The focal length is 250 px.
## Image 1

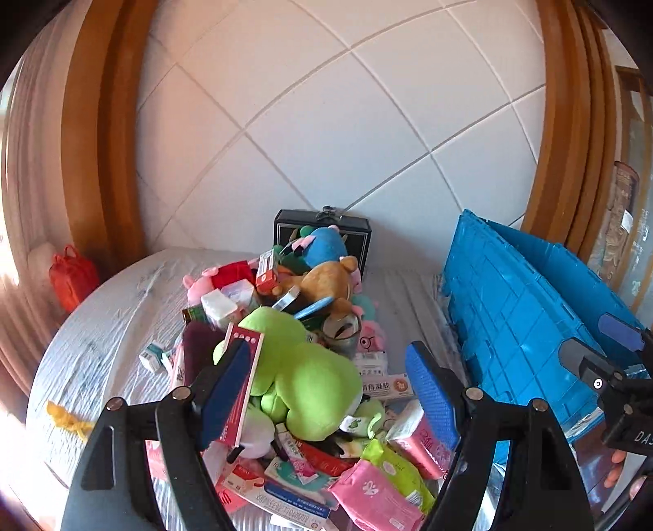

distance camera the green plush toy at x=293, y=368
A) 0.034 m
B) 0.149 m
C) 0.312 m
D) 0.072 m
C
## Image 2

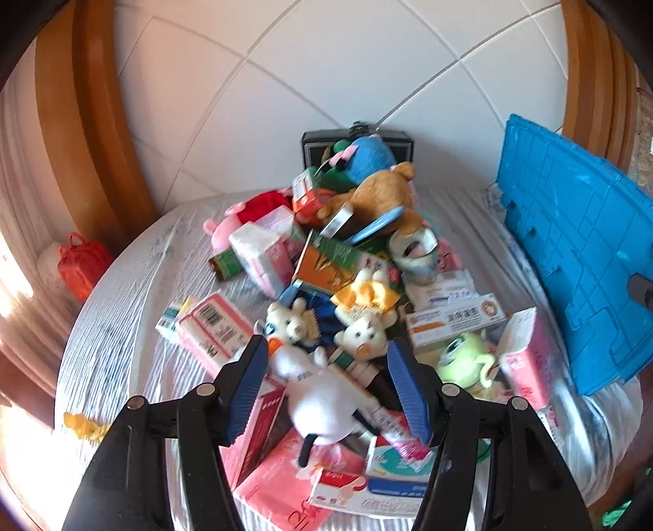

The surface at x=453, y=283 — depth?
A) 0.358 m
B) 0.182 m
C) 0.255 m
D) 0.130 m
A
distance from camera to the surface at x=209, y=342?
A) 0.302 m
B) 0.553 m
A
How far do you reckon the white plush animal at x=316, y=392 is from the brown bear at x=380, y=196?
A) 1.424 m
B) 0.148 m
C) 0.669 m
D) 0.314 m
D
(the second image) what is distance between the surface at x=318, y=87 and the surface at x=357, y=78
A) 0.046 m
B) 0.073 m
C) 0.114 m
C
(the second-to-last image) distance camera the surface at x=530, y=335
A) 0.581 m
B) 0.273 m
B
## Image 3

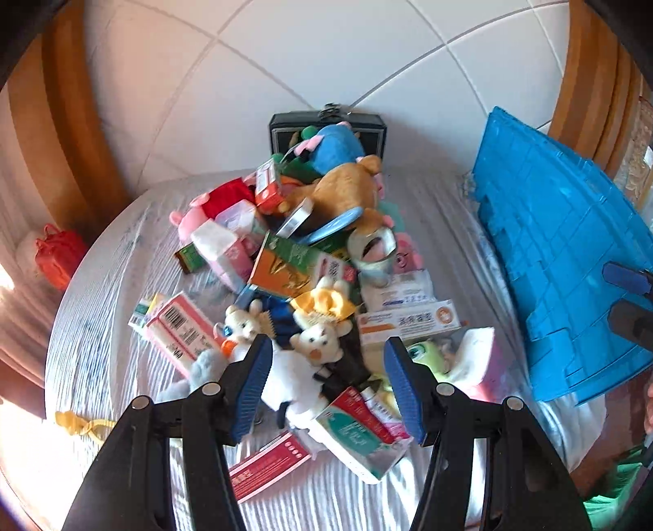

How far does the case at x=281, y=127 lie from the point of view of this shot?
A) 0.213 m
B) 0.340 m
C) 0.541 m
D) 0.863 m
C
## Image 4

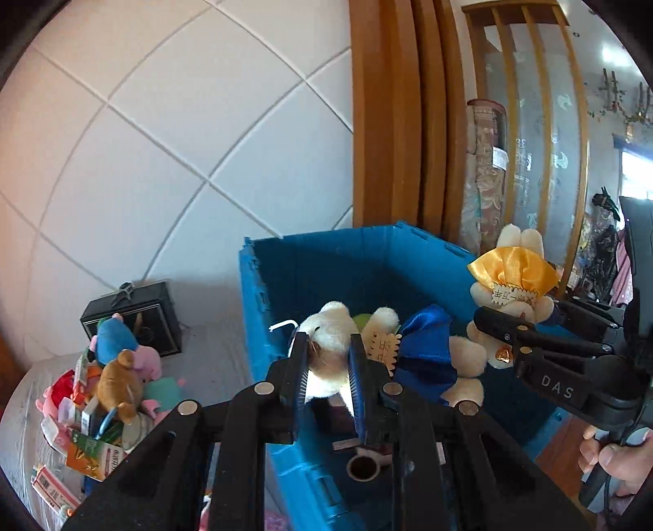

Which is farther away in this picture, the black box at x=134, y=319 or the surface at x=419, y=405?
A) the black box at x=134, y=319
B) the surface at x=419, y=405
A
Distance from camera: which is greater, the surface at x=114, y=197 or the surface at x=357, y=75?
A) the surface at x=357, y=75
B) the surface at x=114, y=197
A
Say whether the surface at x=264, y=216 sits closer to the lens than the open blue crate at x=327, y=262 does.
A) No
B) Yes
A
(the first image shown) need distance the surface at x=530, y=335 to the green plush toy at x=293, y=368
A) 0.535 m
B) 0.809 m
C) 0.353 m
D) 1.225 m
C
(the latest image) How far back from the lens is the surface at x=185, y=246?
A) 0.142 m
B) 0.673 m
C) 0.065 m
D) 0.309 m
B
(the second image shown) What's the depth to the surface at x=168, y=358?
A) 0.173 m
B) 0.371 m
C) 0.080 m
B
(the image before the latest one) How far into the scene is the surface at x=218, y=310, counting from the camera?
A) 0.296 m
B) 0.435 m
B
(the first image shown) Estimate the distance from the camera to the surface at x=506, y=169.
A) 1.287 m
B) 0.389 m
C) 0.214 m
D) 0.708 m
D
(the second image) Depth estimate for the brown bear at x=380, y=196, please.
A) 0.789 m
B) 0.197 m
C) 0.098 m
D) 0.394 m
D
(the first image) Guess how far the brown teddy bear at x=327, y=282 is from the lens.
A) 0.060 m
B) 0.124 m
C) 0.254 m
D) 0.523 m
D
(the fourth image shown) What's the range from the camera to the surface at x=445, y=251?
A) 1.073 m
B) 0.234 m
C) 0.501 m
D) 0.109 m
C
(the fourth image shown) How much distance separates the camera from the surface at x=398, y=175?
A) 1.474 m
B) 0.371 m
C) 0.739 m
C
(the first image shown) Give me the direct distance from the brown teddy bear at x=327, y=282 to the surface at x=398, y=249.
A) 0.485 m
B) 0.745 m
A
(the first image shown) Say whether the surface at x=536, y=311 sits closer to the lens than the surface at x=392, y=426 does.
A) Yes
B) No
A
